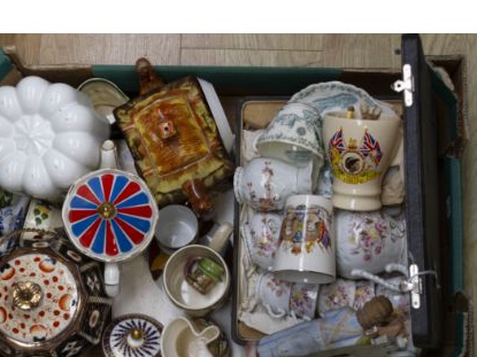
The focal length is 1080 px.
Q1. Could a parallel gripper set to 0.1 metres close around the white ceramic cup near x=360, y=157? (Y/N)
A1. Y

